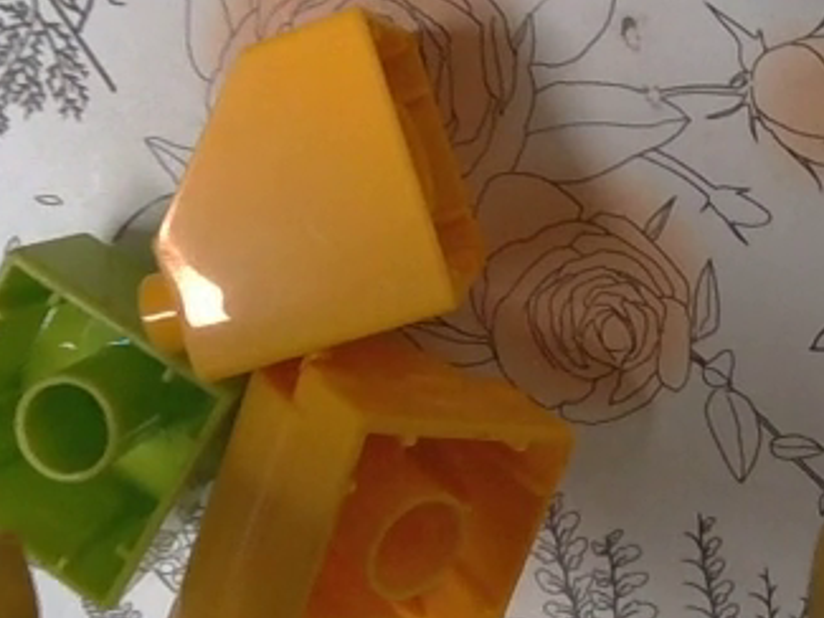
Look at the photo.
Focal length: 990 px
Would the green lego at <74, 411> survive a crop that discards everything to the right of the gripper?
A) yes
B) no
A)
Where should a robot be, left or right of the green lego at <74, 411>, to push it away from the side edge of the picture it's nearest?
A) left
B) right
A)
